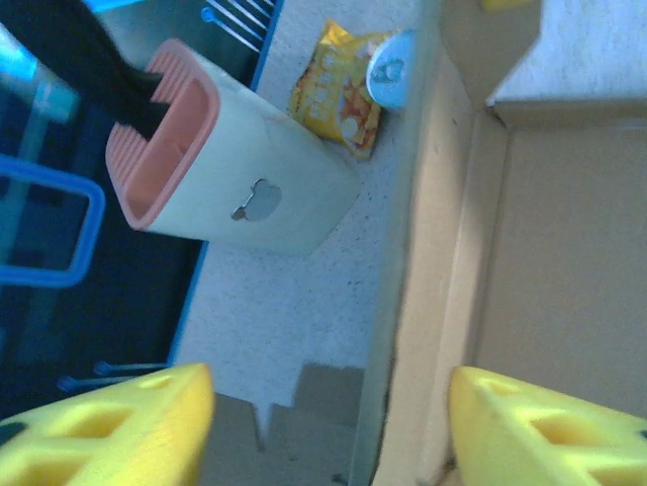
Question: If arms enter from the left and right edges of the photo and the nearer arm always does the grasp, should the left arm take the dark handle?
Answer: yes

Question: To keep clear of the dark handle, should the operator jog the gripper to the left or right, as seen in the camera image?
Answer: right

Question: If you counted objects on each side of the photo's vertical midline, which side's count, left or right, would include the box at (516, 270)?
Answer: right

